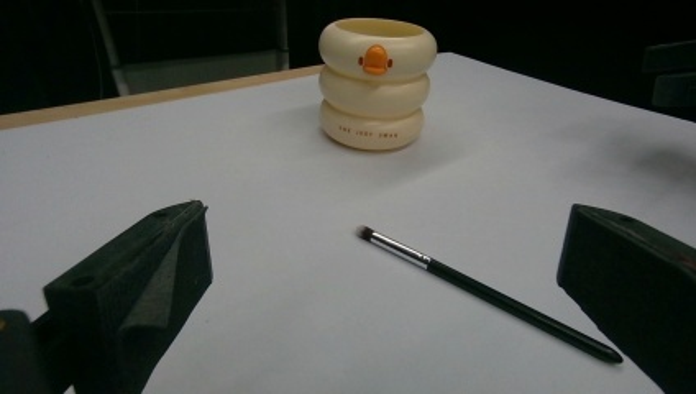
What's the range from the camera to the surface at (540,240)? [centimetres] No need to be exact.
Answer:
Close to 25 cm.
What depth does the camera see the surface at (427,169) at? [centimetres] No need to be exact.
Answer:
Roughly 32 cm from the viewpoint.
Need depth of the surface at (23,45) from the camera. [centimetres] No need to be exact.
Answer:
Close to 125 cm.
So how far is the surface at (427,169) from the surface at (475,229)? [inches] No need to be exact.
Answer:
~3 in
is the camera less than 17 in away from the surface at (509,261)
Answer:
Yes.
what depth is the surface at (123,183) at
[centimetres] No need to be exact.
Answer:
Roughly 27 cm from the viewpoint.
